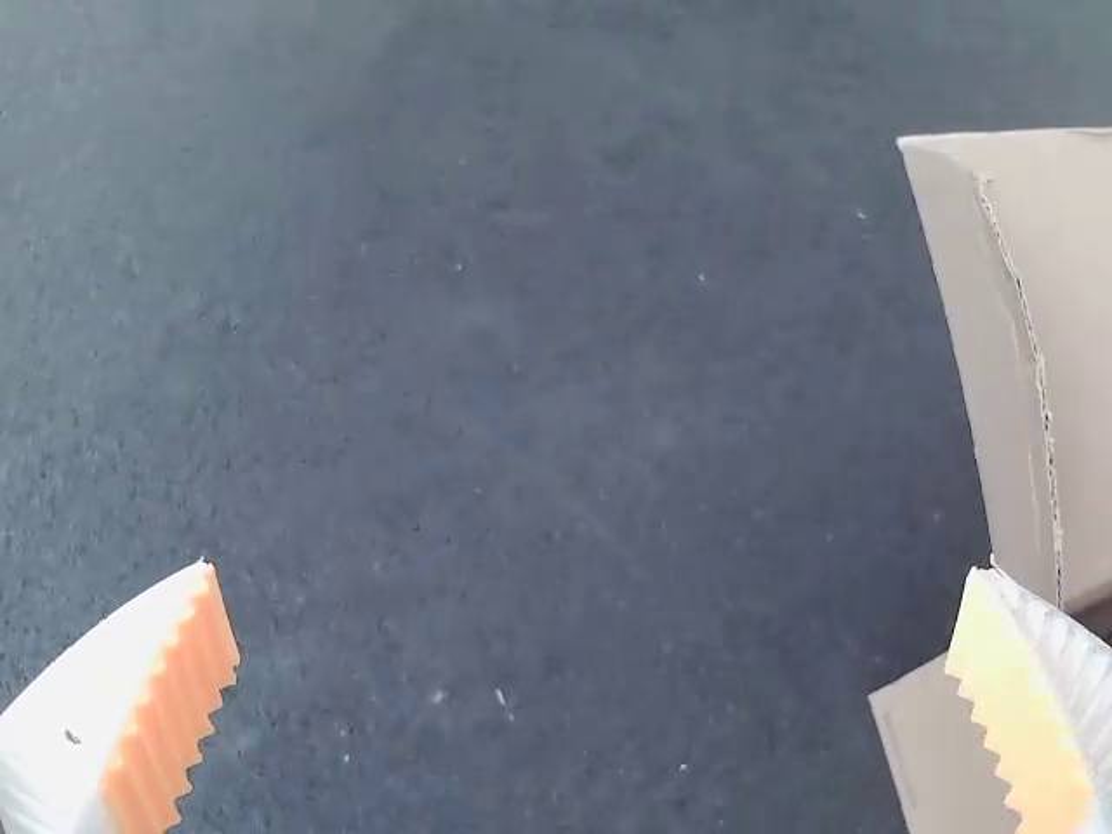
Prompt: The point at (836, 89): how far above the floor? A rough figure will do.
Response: Its height is 0 in.

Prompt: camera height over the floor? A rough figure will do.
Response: The camera is at 12 in.

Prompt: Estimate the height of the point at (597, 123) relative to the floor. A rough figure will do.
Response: Its height is 0 in.

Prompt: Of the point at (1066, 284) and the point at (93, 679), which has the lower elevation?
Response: The point at (1066, 284) is lower.

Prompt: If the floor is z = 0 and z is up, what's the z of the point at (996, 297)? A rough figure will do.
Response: It's 5 in up.

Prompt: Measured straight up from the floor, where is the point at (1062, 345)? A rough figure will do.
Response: It's 5 in up.

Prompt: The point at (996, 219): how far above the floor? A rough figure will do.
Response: Its height is 5 in.

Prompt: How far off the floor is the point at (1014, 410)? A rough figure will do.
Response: It's 4 in up.

